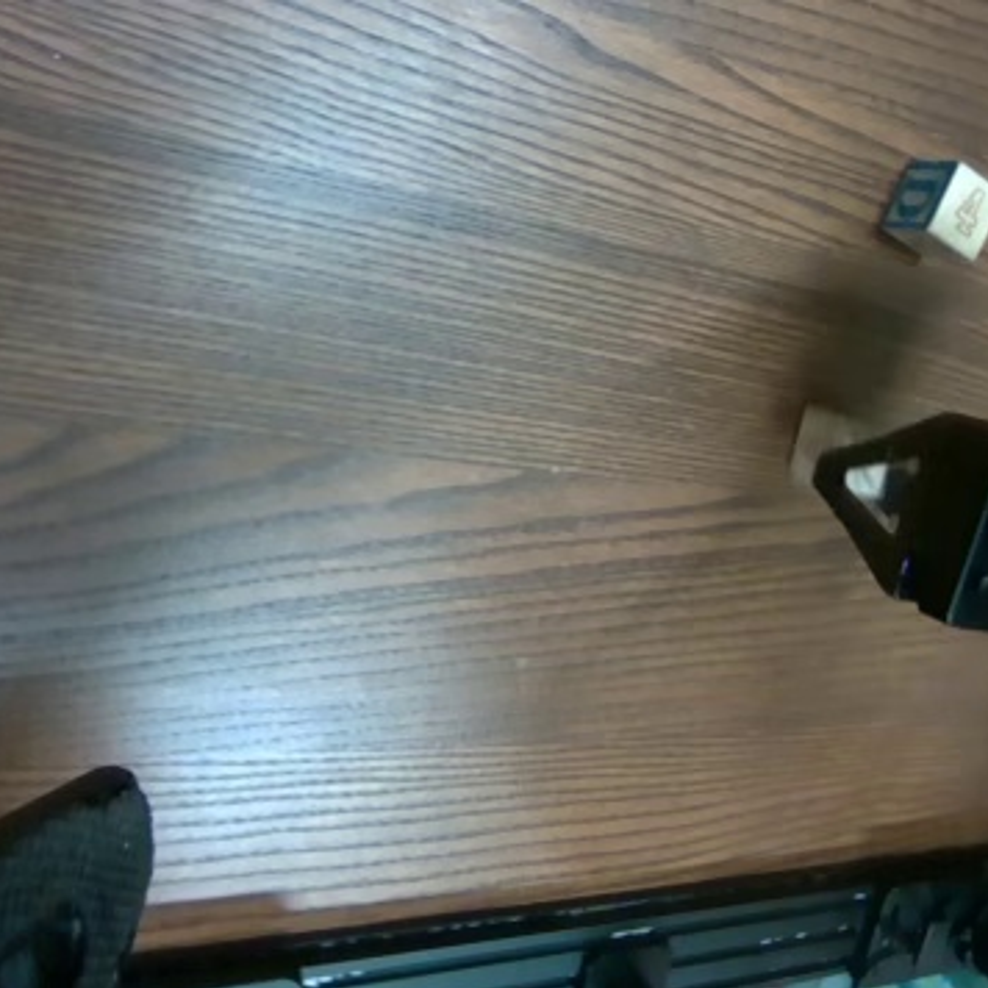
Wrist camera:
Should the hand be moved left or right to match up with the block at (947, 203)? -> right
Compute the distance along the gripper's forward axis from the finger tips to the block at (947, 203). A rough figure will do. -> 30 centimetres
